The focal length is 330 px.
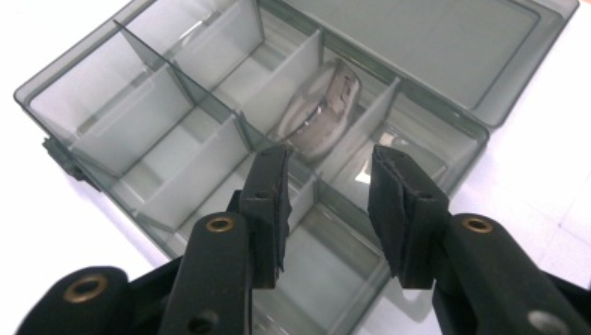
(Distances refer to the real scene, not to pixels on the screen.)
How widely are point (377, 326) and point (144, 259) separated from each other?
0.12 meters

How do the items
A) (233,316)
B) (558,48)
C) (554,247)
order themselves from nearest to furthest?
1. (233,316)
2. (554,247)
3. (558,48)

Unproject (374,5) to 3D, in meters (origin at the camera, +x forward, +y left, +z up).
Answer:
(0.221, -0.054, 0.111)

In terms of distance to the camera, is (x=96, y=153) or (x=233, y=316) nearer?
(x=233, y=316)

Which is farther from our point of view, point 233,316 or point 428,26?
point 428,26

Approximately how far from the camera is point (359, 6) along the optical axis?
0.22 m

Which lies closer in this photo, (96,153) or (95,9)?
(96,153)

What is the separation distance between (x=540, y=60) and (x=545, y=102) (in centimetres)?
3.0

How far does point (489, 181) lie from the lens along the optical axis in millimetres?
175

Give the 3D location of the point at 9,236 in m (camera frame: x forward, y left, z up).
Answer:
(0.183, 0.157, -0.038)

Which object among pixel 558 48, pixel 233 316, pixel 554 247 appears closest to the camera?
pixel 233 316

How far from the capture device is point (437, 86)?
194 millimetres

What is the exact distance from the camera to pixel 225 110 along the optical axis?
158 mm

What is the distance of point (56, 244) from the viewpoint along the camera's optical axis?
180 millimetres

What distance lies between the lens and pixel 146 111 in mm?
172

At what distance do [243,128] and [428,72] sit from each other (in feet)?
0.40

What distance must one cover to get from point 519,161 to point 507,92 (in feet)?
0.15

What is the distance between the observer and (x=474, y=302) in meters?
0.06

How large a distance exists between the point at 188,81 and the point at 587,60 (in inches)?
9.39

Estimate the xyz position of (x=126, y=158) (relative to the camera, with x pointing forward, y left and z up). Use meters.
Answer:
(0.182, 0.093, 0.005)

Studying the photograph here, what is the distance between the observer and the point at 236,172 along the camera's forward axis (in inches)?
7.25

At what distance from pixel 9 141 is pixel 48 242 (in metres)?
0.07

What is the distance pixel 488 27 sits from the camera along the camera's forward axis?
0.21m
